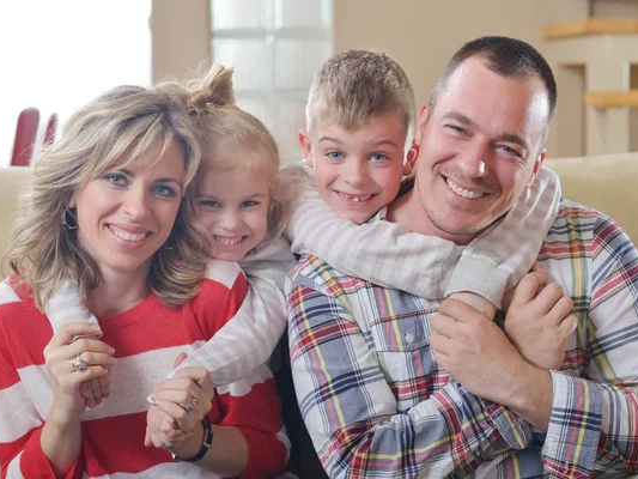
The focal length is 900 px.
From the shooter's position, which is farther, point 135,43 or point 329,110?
point 135,43

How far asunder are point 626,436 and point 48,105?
3677 mm

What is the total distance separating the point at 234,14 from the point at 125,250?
236 centimetres

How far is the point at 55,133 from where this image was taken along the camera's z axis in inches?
60.0

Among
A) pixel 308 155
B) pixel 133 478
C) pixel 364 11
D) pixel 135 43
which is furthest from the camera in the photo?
pixel 135 43

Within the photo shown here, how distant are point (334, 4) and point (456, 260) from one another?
2402 millimetres

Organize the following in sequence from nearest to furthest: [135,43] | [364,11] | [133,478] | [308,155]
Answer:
[133,478]
[308,155]
[364,11]
[135,43]

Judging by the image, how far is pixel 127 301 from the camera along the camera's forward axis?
1.41 m

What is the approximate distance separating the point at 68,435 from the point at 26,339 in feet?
0.54

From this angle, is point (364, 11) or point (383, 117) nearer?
point (383, 117)

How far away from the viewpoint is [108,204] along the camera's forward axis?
132 cm

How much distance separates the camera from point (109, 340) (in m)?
1.38

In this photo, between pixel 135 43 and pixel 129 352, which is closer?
pixel 129 352

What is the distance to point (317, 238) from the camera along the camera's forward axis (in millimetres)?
1452

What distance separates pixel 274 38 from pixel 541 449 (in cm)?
253

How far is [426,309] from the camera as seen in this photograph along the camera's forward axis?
1.44 meters

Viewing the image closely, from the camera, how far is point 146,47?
14.2 ft

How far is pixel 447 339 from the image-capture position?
1.34m

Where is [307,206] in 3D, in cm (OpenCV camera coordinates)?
(-2, -6, 152)

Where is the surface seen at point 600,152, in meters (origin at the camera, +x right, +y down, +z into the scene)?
(1.02, -0.31, 3.25)

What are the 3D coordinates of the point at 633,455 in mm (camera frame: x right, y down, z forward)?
(468, 321, 1336)

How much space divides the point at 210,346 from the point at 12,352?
296 mm

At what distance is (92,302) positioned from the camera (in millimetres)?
1382
